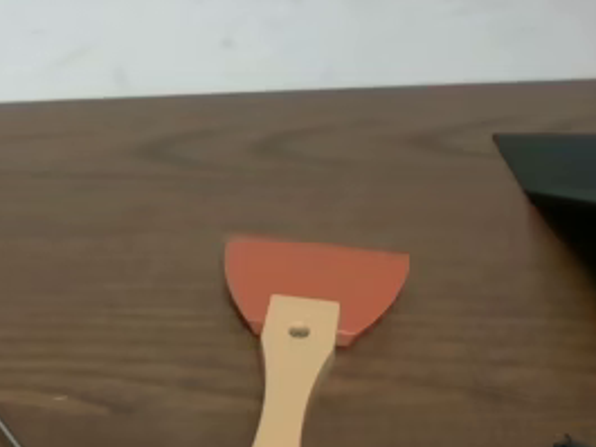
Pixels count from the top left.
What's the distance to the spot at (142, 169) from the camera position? 501 mm
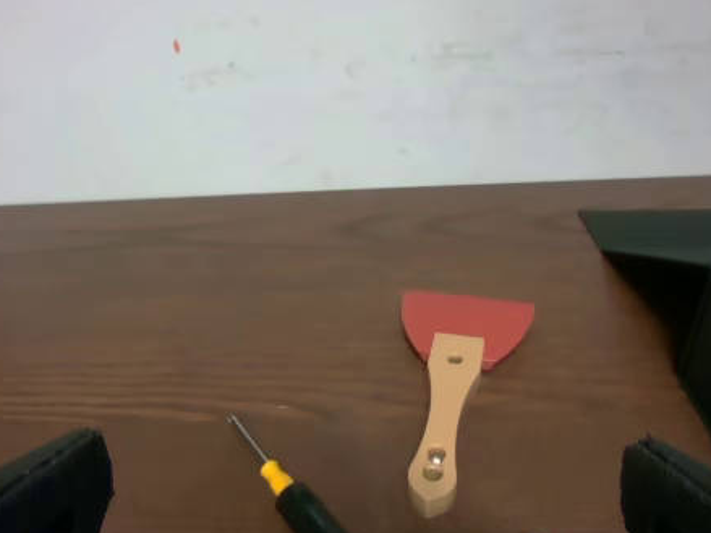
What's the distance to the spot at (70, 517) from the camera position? 84 mm
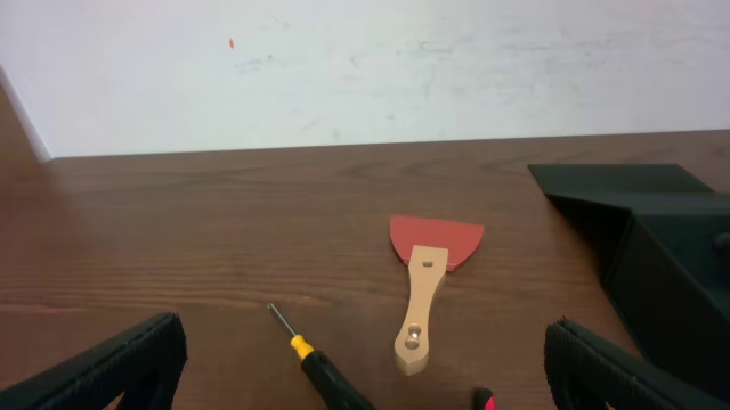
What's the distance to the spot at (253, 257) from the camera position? 384 mm
